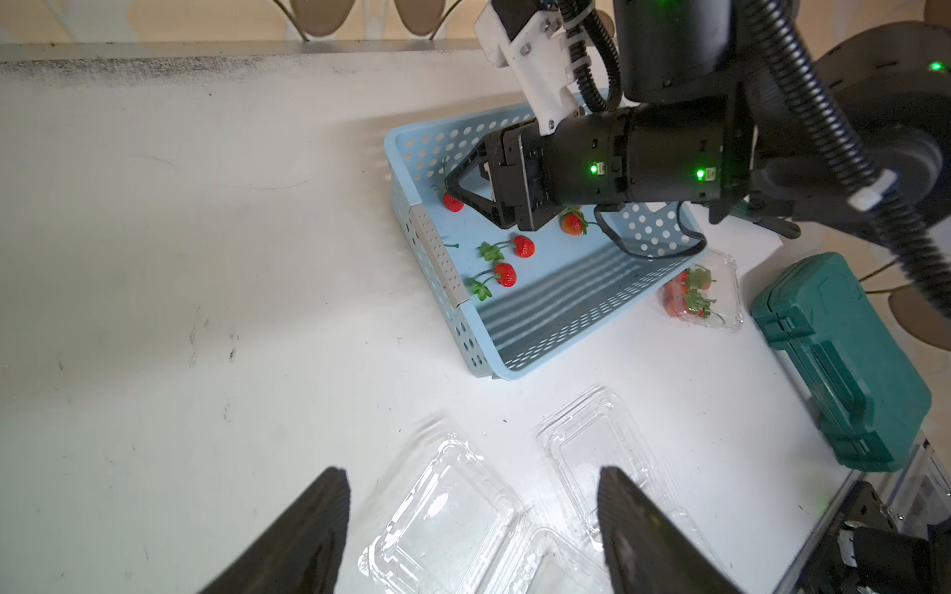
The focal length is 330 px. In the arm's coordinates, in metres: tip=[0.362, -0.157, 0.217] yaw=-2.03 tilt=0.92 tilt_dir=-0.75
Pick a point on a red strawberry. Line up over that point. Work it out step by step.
Red strawberry: at (506, 277)
Spot straight below the gripper: (388, 456)
Error right in the image: about 0.103 m
Error up in the image: about 0.158 m
Image right, in the arm's axes = (cos(yaw), sin(yaw)) = (cos(-2.03), sin(-2.03)) = (-0.443, -0.896)
Image up, in the arm's axes = (-sin(yaw), cos(yaw)) = (0.896, -0.443)
Move = error right * image right + error up * image up = 0.103 * (-0.443, -0.896) + 0.158 * (0.896, -0.443) = (0.096, -0.162) m
New position = tip + move = (0.362, -0.157) + (0.096, -0.162) = (0.458, -0.319) m
Length of the move = sqrt(0.096^2 + (-0.162)^2) = 0.188 m
Lined up to begin with (within 0.02 m)? 0.188 >= 0.02, so no
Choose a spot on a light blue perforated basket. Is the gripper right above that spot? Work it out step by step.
Light blue perforated basket: at (579, 279)
Spot straight below the gripper: (388, 456)
Error right in the image: about 0.201 m
Error up in the image: about 0.175 m
Image right, in the arm's axes = (cos(yaw), sin(yaw)) = (cos(-2.03), sin(-2.03)) = (-0.443, -0.896)
Image up, in the arm's axes = (-sin(yaw), cos(yaw)) = (0.896, -0.443)
Move = error right * image right + error up * image up = 0.201 * (-0.443, -0.896) + 0.175 * (0.896, -0.443) = (0.068, -0.258) m
New position = tip + move = (0.362, -0.157) + (0.068, -0.258) = (0.430, -0.415) m
Length of the move = sqrt(0.068^2 + (-0.258)^2) = 0.267 m
Lined up (within 0.02 m)? 0.267 >= 0.02, so no
